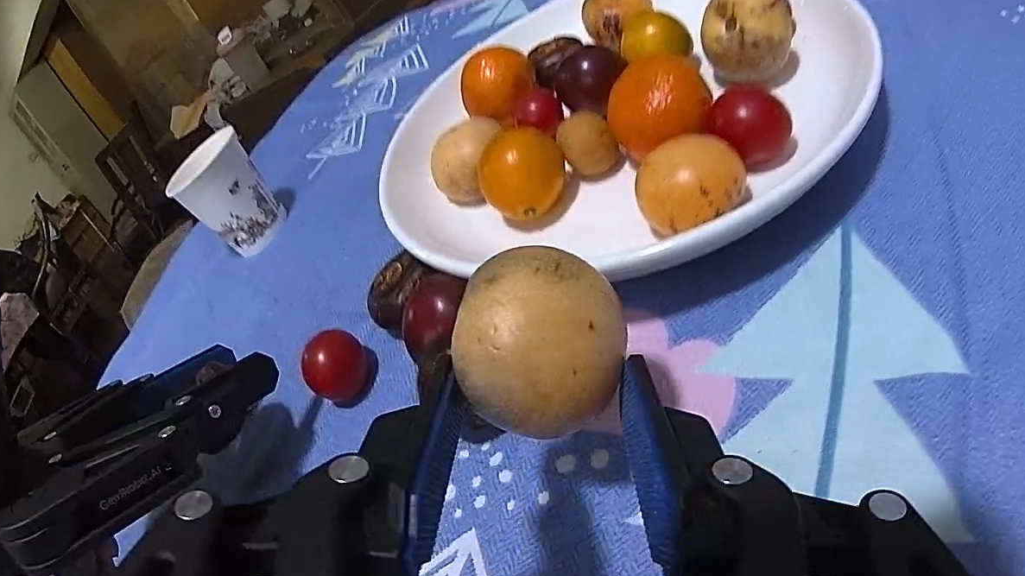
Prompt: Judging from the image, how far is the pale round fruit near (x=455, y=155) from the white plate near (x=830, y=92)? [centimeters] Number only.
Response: 17.6

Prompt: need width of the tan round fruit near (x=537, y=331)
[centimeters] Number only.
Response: 4.1

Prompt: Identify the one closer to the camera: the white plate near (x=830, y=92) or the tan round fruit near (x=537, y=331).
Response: tan round fruit

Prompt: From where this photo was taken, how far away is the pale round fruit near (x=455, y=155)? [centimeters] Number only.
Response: 25.1

